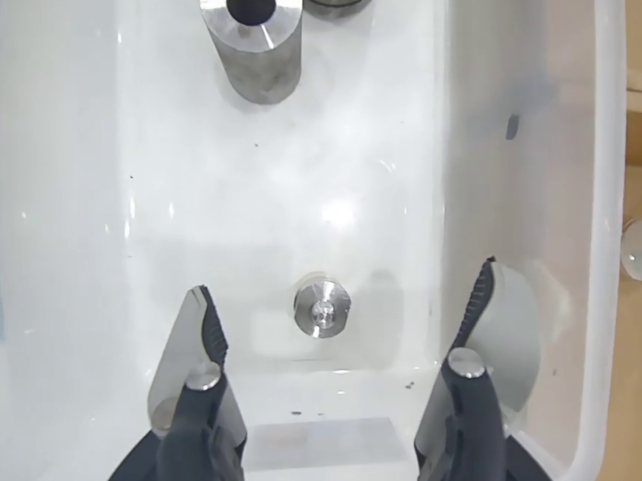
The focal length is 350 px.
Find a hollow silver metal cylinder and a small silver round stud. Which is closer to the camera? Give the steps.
Hollow silver metal cylinder: pixel (248, 40), depth: about 12.7 cm
Small silver round stud: pixel (321, 309), depth: about 15.4 cm
Comparison: 12.7 < 15.4
Answer: hollow silver metal cylinder
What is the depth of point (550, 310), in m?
0.12
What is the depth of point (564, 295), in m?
0.12
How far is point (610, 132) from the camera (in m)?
0.10
